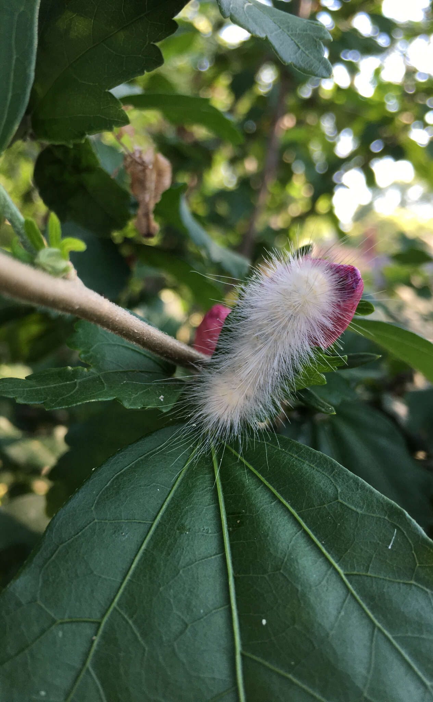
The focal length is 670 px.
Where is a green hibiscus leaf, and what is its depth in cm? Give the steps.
Position in the image: (188, 112)
Edges: (125, 95), (241, 133)
Size in pixels = √((241 - 125)² + (133 - 95)²) = 122 px
Actual size ≈ 4.5 cm
Depth = focal length × actual size / size in pixels = 670 × 4.5 / 122 = 24.7 cm
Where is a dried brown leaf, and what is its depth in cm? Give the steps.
Position in the image: (148, 185)
Edges: (147, 236), (148, 149)
Size in pixels = √((148 - 147)² + (236 - 149)²) = 87 px
Actual size ≈ 2.9 cm
Depth = focal length × actual size / size in pixels = 670 × 2.9 / 87 = 22.3 cm
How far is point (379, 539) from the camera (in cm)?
16.4
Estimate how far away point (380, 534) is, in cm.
16.4
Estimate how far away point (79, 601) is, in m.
0.154
